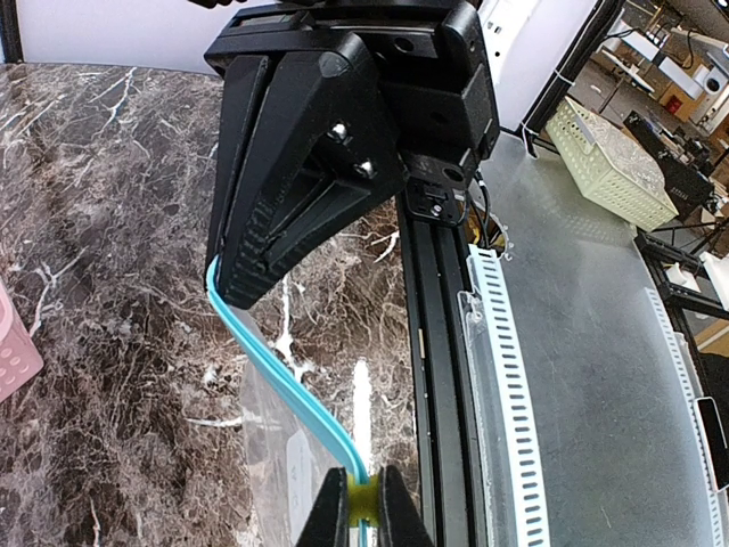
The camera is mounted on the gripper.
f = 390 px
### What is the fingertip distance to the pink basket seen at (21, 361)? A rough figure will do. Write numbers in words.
Twenty-nine centimetres.

